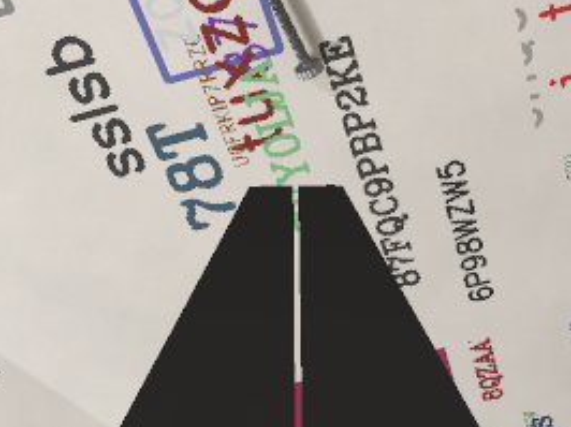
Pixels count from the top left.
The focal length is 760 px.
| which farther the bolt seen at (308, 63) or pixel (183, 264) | pixel (183, 264) |
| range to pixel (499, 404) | 26 centimeters |
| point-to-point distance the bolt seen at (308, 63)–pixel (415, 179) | 5 centimeters |
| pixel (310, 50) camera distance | 19 centimeters |
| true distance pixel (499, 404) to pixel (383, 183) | 10 centimeters |
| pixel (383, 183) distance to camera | 21 centimeters |
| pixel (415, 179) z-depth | 21 centimeters |
